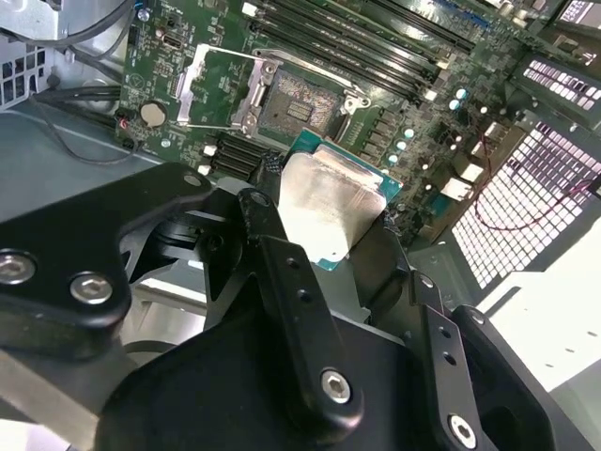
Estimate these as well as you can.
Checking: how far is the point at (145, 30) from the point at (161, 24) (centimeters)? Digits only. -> 1.4
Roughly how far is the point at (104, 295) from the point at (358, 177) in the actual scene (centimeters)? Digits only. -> 10.0
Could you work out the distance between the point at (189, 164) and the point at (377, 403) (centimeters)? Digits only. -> 31.0
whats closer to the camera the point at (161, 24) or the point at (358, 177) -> point at (358, 177)
